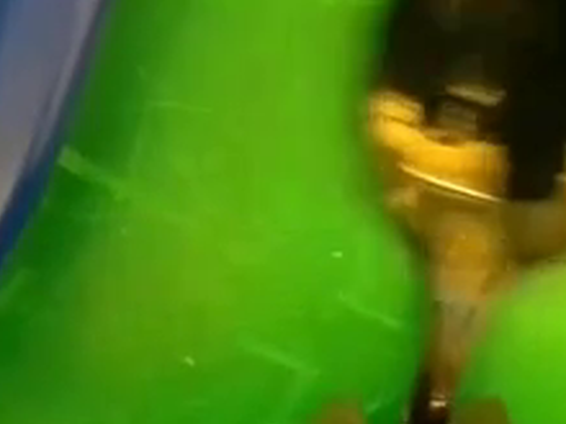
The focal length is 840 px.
Seen from the camera, pixel (518, 181) lies at a depth of 10.4 centimeters.
The camera's distance to pixel (261, 245) comes out to 11.1 centimeters.
The range from the camera to pixel (266, 209) is 11.1 centimeters.
